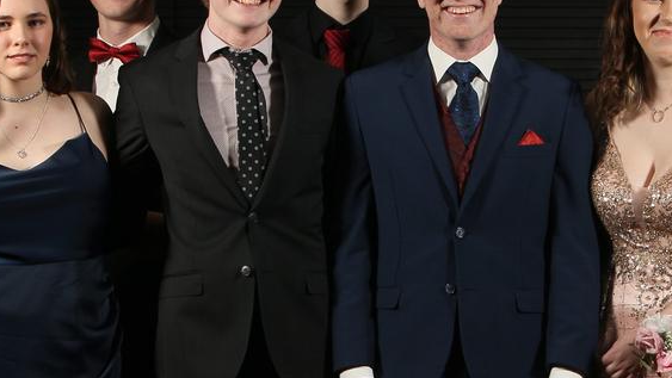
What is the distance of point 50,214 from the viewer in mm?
2790

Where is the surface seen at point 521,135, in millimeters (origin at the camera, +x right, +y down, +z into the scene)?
(372, -108, 2656)

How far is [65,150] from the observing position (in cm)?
280

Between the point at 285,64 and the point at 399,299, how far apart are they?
1.87 ft

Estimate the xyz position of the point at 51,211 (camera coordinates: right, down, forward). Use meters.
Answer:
(-0.59, 0.05, 2.79)

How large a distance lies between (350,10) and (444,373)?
122 cm

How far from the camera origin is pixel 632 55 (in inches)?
111

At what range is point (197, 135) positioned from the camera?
2.79 metres

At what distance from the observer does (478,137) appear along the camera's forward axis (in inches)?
106

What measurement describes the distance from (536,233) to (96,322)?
0.94 m

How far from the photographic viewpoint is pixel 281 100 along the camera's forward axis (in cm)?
286

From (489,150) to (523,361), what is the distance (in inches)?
16.8

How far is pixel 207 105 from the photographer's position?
285 centimetres

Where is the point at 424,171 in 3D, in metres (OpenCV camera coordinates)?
(0.18, -0.04, 2.66)

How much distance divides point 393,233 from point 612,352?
0.51 m

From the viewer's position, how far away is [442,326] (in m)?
2.61

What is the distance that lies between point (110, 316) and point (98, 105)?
46cm

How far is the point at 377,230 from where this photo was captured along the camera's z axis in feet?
8.97
